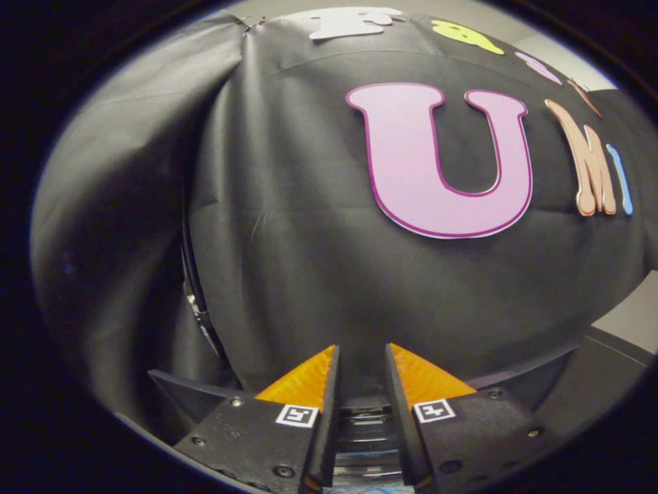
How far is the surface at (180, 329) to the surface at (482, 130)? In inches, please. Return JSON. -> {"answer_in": 22.4}
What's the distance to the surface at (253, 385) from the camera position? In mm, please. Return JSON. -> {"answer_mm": 305}
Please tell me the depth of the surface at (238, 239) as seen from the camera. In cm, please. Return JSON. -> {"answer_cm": 29.3}
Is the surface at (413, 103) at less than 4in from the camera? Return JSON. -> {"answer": false}
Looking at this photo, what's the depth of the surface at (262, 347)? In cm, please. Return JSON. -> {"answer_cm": 30.4}
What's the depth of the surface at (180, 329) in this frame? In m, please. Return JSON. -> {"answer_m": 0.262}
